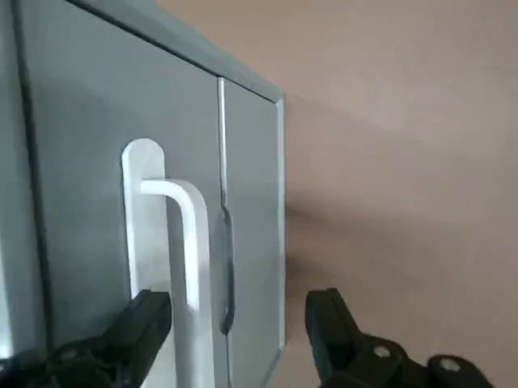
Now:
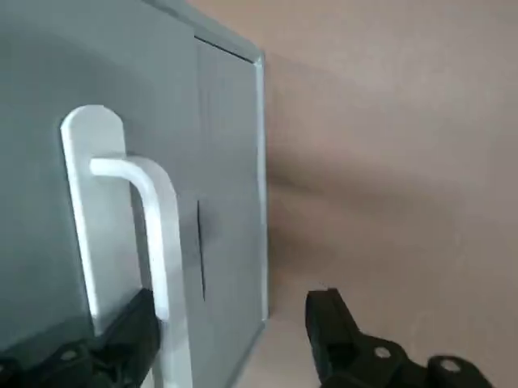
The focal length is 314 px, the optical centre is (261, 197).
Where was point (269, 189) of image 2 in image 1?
[287, 220]
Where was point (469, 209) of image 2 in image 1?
[479, 241]
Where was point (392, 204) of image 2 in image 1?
[405, 235]
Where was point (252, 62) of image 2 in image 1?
[274, 103]
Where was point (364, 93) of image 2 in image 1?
[377, 133]
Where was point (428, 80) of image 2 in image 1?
[436, 123]
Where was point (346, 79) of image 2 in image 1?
[361, 121]
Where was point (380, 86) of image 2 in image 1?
[392, 128]
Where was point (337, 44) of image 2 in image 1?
[352, 90]
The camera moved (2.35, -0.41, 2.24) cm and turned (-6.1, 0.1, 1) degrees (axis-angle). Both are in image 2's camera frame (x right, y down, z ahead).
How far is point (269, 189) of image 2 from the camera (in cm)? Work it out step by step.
Same point in image 1: (287, 220)
Lens distortion: small
With the camera's turn undone = (287, 220) rotated by (6.1, -0.1, -1) degrees = (287, 186)
Shift in x = 287 - 269 = 18 px
Pixels from centre = 287 - 261 = 26 px
Depth = (focal length * move right - pixels from centre * move ahead) / shift = (314 * 2.35 - 26 * 2.24) / 18 = (737.9 - 58.24) / 18 = 679.66 / 18 = 37.8 cm
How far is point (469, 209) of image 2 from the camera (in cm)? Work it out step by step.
Same point in image 1: (479, 241)
Lens distortion: small
With the camera's turn undone = (479, 241) rotated by (6.1, -0.1, -1) degrees = (477, 204)
Shift in x = 477 - 469 = 8 px, too small to triangulate
Depth by eye ~ 31.5 cm
